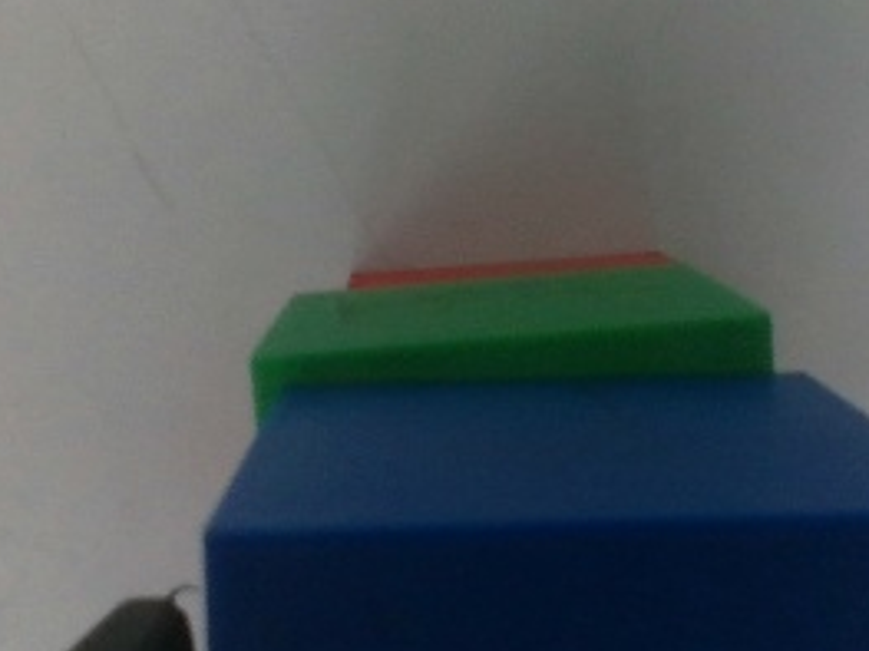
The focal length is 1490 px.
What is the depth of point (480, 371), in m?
0.161
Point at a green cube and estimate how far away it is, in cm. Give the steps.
Pixel: (652, 322)
Opposite edges: (257, 356), (768, 314)
Span in pixels = sqrt((768 - 257)^2 + (356 - 314)^2) = 513 px
Real span: about 6.1 cm
Depth = focal length * real span / span in pixels = 1490 * 6.1 / 513 = 17.7 cm
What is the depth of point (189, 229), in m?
0.232
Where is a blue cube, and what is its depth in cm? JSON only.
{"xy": [609, 603], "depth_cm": 9.9}
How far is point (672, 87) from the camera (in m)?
0.234
